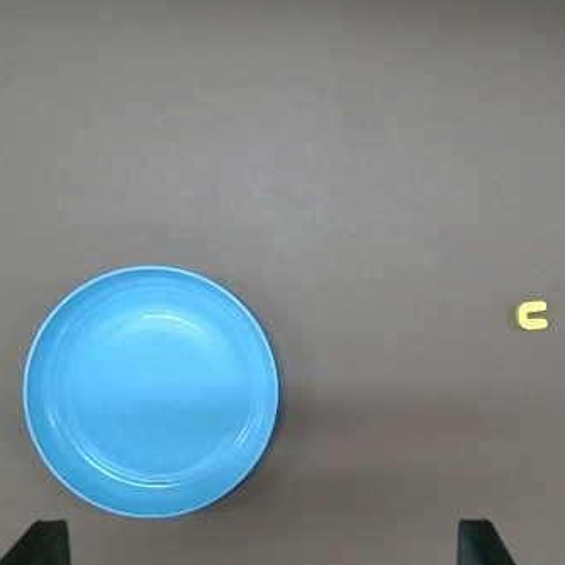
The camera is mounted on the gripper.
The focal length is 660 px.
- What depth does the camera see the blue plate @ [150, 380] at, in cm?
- 53.0 cm from the camera.
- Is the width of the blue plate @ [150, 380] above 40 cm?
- No.
